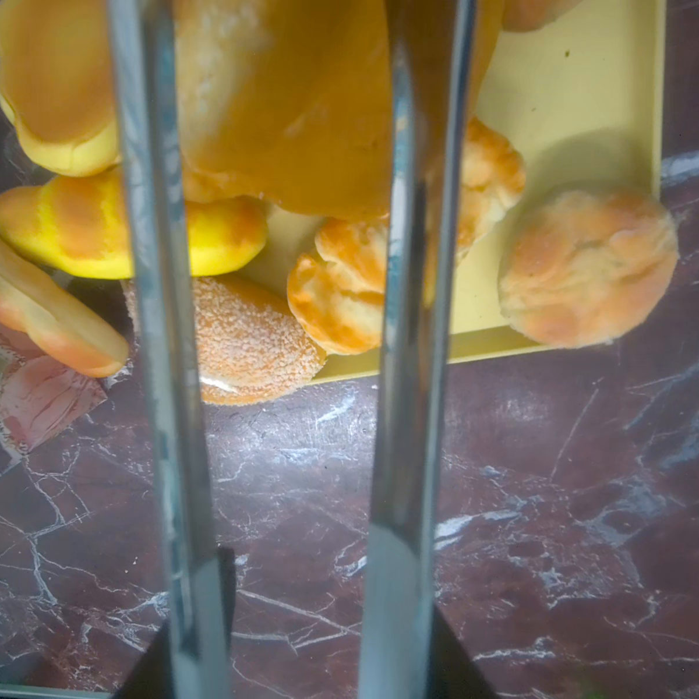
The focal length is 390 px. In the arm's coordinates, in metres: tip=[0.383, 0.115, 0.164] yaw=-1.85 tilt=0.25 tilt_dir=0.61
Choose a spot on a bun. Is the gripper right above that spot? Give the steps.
Bun: pixel (588, 265)
Going straight down, the gripper lands at: (352, 361)
Error right in the picture ≈ 0.096 m
Error up in the picture ≈ 0.058 m
Picture right, in the arm's axes = (cos(yaw), sin(yaw)) = (cos(-1.85), sin(-1.85)) = (-0.276, -0.961)
Picture up, in the arm's axes = (-sin(yaw), cos(yaw)) = (0.961, -0.276)
Move = error right × picture right + error up × picture up = 0.096 × (-0.276, -0.961) + 0.058 × (0.961, -0.276) = (0.029, -0.108) m
Target = tip + move = (0.383, 0.115) + (0.029, -0.108) = (0.412, 0.007) m
Length of the move = √(0.029² + (-0.108)²) = 0.112 m
Lined up (within 0.02 m)? 0.112 ≥ 0.02, so no
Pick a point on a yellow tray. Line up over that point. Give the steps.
Yellow tray: pixel (573, 88)
Going straight down, the gripper lands at: (352, 361)
Error right in the picture ≈ 0.091 m
Error up in the picture ≈ 0.125 m
Picture right, in the arm's axes = (cos(yaw), sin(yaw)) = (cos(-1.85), sin(-1.85)) = (-0.276, -0.961)
Picture up, in the arm's axes = (-sin(yaw), cos(yaw)) = (0.961, -0.276)
Move = error right × picture right + error up × picture up = 0.091 × (-0.276, -0.961) + 0.125 × (0.961, -0.276) = (0.095, -0.122) m
Target = tip + move = (0.383, 0.115) + (0.095, -0.122) = (0.478, -0.007) m
Length of the move = √(0.095² + (-0.122)²) = 0.155 m
Lined up before moving (within 0.02 m)? 0.155 ≥ 0.02, so no
